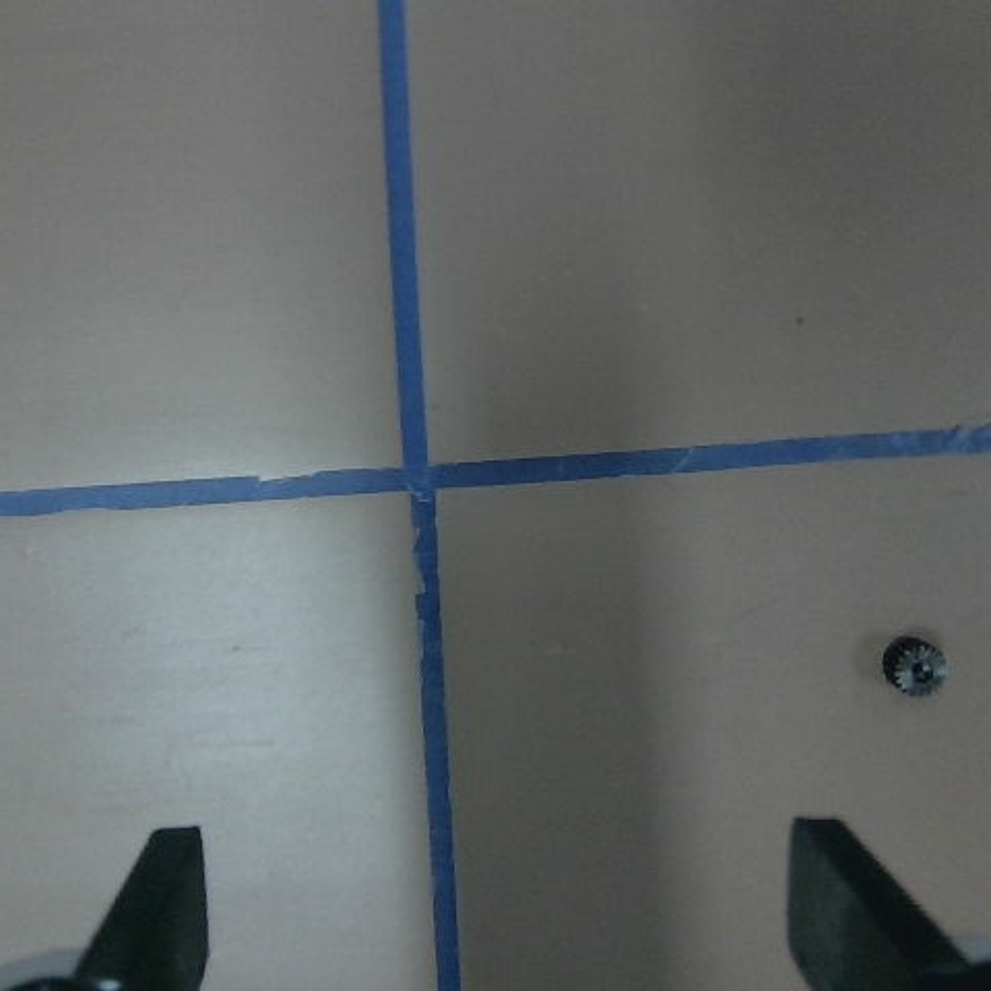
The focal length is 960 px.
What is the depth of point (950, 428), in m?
0.372
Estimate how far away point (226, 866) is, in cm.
40.6
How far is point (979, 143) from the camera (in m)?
0.356
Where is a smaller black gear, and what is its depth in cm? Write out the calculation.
Position in the image: (913, 661)
Edge pixels: (892, 643), (937, 688)
Apparent size = sqrt((937 - 892)^2 + (688 - 643)^2) = 64 px
Physical size ≈ 2.5 cm
Distance from the camera = focal length * physical size / apparent size = 960 * 2.5 / 64 = 37.5 cm
